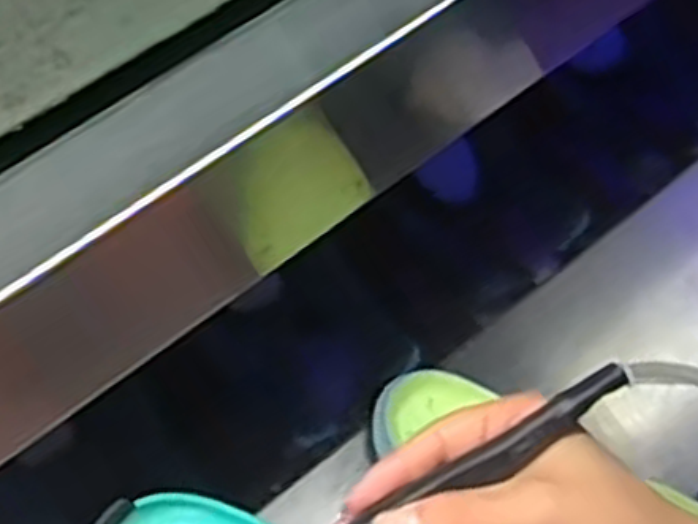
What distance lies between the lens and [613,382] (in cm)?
36.6

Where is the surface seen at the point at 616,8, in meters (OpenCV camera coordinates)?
(0.247, -0.233, 0.988)

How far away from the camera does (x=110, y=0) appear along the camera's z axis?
0.42m

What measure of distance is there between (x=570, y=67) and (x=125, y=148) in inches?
27.37

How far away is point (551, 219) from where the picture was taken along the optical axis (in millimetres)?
983

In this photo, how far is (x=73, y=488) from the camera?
80.1 cm

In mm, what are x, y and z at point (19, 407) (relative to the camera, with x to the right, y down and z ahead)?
(-246, 110, 819)

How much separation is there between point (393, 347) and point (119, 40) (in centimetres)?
51.2

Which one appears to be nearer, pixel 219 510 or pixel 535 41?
pixel 219 510

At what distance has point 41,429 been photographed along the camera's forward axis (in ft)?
2.65

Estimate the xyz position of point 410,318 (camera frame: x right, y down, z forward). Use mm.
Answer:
(52, 48, 892)

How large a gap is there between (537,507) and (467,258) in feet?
2.01

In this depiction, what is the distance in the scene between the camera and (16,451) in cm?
80.4

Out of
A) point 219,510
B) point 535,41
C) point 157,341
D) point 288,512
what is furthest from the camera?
point 535,41

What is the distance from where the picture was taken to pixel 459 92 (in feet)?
3.04

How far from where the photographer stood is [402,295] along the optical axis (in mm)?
892

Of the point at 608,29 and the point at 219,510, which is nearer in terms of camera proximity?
the point at 219,510

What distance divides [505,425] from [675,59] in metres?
0.74

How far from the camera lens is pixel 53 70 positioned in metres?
0.40

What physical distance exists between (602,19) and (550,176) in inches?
5.88

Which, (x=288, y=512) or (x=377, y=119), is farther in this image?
(x=377, y=119)

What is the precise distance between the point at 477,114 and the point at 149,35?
55.6cm

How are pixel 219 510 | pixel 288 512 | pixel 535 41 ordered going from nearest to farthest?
pixel 219 510, pixel 288 512, pixel 535 41
